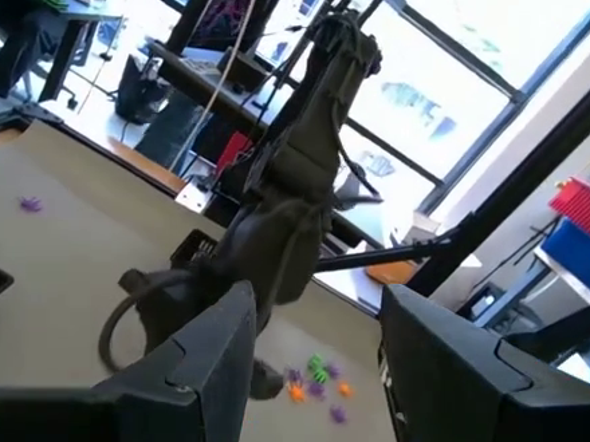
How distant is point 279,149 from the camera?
15.24 inches

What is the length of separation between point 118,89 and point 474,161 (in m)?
2.686

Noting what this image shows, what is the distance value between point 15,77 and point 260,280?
2542 mm

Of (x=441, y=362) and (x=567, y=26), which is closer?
(x=441, y=362)

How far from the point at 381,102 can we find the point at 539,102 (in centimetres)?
106.4

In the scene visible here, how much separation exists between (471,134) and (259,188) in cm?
339.8

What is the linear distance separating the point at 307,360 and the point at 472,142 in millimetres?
3206

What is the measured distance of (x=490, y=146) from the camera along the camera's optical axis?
3336 millimetres

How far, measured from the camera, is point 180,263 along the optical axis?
1.965ft

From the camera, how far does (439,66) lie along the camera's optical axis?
10.603 ft

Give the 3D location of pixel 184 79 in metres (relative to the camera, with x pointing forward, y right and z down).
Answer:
(1.042, -0.270, -0.343)

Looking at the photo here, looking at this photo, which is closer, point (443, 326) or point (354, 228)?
point (443, 326)

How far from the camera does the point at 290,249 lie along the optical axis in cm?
30.8

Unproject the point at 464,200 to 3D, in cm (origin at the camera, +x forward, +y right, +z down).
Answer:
(336.7, 127.2, -15.6)

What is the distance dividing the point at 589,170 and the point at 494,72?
3.054 feet

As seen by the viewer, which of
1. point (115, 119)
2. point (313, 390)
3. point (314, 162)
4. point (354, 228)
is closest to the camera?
point (314, 162)

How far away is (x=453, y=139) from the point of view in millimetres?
3439

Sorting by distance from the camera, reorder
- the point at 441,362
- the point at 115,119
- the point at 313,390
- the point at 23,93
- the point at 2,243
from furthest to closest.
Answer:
the point at 115,119
the point at 23,93
the point at 313,390
the point at 2,243
the point at 441,362

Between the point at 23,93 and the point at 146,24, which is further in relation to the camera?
the point at 146,24

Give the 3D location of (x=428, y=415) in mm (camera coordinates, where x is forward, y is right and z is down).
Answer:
(79, 24, 35)

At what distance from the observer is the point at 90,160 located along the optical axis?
69.8 centimetres

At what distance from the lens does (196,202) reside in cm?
78.0

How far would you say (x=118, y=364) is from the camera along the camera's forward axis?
0.434 metres
